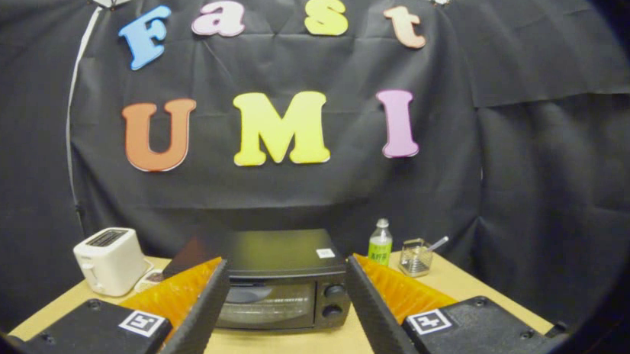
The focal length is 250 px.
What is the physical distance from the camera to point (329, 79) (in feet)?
3.098

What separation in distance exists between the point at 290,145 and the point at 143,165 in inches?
22.29

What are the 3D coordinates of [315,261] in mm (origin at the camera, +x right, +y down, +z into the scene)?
(3, 167, 412)

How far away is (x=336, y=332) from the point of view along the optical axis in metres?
0.420

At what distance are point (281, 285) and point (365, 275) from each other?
0.938ft

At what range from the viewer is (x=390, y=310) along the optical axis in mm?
84

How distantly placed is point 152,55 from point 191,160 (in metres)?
0.604

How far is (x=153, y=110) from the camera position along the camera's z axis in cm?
80.0

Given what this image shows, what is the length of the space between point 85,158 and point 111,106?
0.909 feet

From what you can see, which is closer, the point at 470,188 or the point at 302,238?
the point at 302,238

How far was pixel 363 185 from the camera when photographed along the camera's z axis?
35.64 inches

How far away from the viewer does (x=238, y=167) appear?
0.849 metres

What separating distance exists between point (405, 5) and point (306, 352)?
5.465 feet

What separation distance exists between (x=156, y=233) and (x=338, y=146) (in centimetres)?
77.4

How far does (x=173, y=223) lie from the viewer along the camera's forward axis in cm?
78.7

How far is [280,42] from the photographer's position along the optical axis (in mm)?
898

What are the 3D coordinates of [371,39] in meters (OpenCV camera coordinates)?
(0.282, -0.721, 0.971)

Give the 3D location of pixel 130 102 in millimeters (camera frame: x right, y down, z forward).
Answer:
(-750, -353, 782)

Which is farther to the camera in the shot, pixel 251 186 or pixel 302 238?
pixel 251 186

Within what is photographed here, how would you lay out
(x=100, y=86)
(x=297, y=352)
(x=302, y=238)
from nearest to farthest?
1. (x=297, y=352)
2. (x=302, y=238)
3. (x=100, y=86)

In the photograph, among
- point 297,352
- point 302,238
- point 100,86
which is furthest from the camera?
point 100,86

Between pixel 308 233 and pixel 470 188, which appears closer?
pixel 308 233

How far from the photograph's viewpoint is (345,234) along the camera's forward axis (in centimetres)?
89.5
